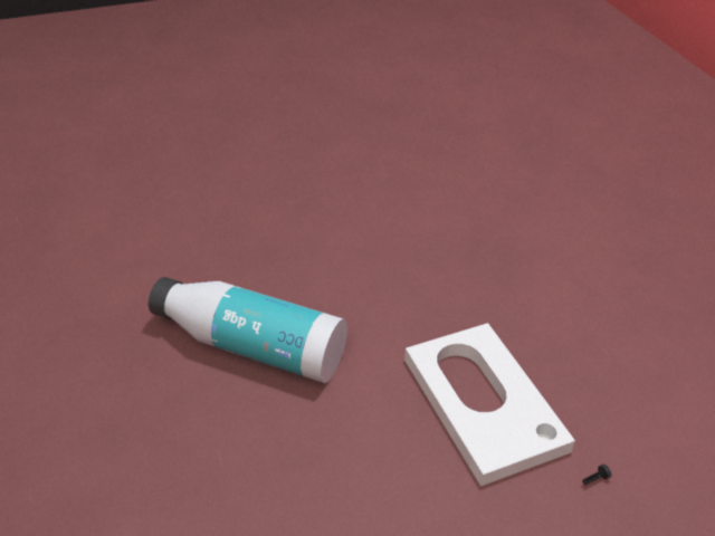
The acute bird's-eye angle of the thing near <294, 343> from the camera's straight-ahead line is 68 deg.
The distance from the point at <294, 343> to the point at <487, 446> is 15 centimetres.
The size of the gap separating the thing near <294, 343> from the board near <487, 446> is 4 centimetres.
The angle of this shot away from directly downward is 48 deg.
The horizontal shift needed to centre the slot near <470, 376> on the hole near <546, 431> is 7 centimetres.
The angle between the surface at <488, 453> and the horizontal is 0 deg.
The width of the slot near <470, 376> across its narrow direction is 3 centimetres.
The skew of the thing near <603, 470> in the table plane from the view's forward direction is 61 deg.
